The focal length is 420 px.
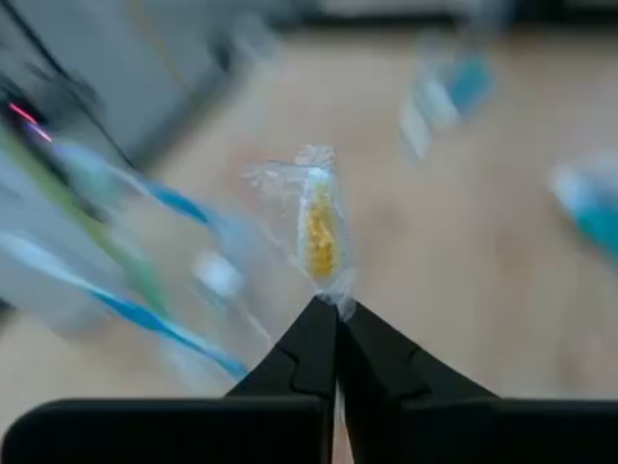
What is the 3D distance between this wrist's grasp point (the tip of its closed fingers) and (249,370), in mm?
237

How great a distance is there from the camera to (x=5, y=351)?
16.11 inches

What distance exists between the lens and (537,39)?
0.494m

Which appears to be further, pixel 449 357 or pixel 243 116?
pixel 243 116

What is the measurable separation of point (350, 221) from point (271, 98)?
10.46 inches

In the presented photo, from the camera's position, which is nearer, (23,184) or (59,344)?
(23,184)

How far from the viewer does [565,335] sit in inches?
10.98

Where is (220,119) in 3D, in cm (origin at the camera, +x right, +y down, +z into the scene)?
(-12.4, -15.7, 57.9)

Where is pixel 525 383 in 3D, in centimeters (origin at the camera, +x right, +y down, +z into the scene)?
(13.7, 9.6, 26.7)

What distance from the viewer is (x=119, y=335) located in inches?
15.04

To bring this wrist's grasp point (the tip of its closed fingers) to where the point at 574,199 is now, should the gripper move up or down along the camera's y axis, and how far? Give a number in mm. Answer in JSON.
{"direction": "up", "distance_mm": 46}

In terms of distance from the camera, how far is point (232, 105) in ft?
1.949

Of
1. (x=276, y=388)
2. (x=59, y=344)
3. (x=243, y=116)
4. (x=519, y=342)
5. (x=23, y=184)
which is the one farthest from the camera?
(x=243, y=116)

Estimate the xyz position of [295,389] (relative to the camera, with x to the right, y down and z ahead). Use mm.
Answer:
(-2, 23, 61)

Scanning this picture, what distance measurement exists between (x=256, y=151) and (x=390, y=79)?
0.191 metres

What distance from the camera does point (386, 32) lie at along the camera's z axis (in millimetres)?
601

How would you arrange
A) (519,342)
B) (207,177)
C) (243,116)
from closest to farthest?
(519,342) < (207,177) < (243,116)

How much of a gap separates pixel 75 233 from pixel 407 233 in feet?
0.956

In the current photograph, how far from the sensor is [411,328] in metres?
0.311

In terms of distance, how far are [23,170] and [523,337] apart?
1.271 feet

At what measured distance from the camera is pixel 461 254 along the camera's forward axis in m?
0.339

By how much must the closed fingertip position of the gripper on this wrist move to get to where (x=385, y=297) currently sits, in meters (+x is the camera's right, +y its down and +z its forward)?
(0.055, 0.032, 0.224)

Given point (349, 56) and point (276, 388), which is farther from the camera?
point (349, 56)

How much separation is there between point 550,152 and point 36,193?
1.445ft

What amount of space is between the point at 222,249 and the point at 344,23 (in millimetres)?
418

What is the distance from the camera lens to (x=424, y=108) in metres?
0.470

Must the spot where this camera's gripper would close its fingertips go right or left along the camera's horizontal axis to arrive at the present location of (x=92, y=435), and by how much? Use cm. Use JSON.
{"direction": "left", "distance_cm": 2.4}
